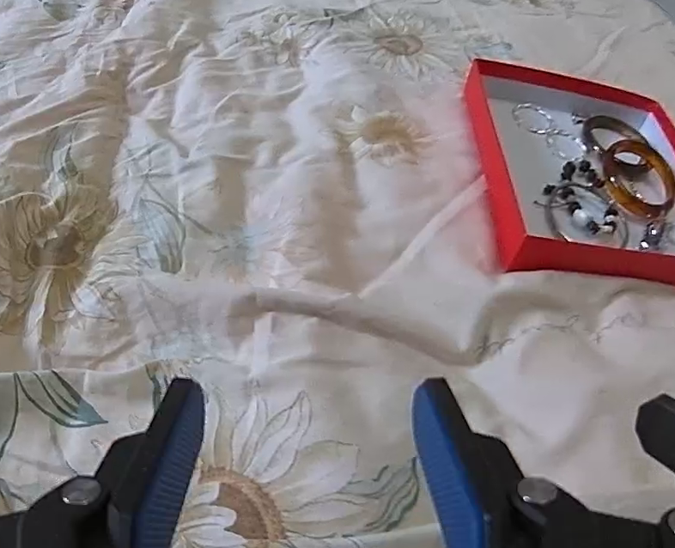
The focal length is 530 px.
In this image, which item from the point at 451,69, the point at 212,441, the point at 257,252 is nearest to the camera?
the point at 212,441

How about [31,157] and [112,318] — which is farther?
[31,157]

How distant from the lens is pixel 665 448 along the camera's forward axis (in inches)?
4.44

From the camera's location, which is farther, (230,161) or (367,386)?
(230,161)

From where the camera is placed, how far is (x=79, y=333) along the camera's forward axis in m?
0.273

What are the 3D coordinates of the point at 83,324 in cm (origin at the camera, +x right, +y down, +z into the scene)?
(-14.5, 3.0, 27.7)

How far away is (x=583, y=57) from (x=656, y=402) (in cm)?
52.6

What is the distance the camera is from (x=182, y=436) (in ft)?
0.338

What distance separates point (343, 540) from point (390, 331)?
0.410 feet

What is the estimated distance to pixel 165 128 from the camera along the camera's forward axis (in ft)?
1.314

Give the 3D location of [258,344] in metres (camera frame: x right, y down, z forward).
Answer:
(-0.041, 0.037, 0.273)

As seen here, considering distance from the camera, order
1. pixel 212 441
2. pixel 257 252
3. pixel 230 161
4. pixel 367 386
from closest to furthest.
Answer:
pixel 212 441 → pixel 367 386 → pixel 257 252 → pixel 230 161

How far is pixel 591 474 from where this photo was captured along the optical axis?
236 millimetres

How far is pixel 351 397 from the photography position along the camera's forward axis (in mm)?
253

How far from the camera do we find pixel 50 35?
1.580 ft

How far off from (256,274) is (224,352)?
6.1 cm

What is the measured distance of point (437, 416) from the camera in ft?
0.344

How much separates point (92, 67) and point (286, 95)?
183mm

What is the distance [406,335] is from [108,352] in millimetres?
166

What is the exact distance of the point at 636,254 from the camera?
309 millimetres

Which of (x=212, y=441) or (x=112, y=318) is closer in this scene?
(x=212, y=441)

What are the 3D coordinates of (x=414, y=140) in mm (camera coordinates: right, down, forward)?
(62, -105, 406)

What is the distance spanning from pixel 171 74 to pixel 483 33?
0.338 metres
